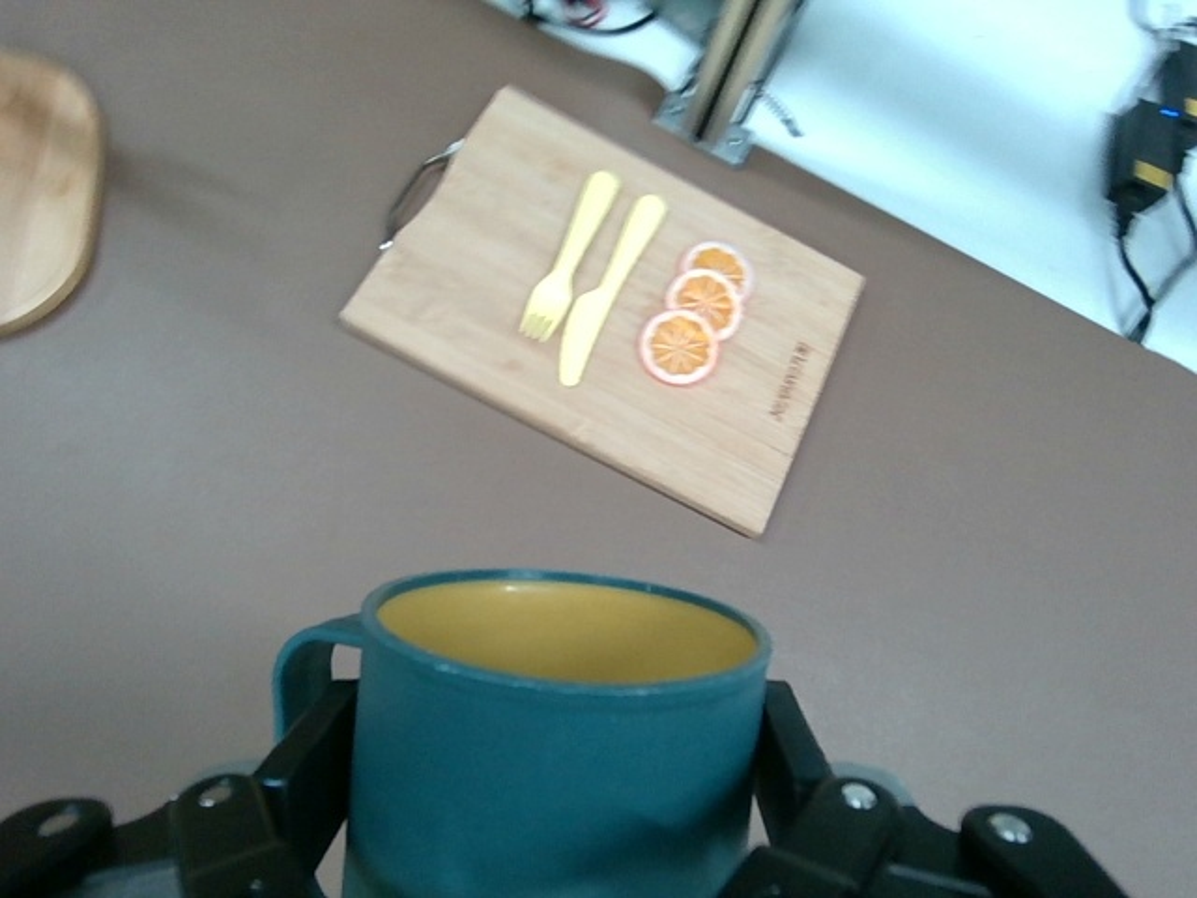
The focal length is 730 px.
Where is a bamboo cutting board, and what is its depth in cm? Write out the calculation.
Pixel: (713, 444)
Endpoints: (426, 206), (811, 412)
Span in pixels = √((811 − 426)² + (412 − 206)²) = 437 px
Real span ≈ 32.0 cm
Depth = focal length × real span / span in pixels = 730 × 32.0 / 437 = 53.5 cm
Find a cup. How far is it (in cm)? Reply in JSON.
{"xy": [558, 724], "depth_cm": 10.8}
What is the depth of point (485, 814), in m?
0.110
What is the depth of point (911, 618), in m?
0.518
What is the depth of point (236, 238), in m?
0.514
